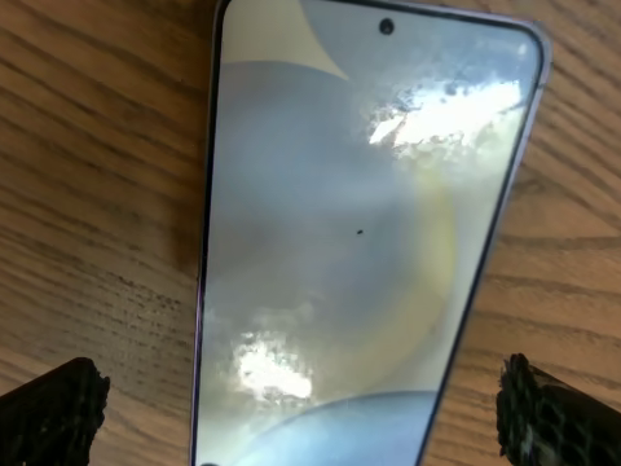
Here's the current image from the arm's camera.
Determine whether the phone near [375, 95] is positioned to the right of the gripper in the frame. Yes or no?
yes
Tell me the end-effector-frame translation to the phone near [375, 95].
right by 1.7 cm, then up by 5.8 cm, then forward by 3.0 cm
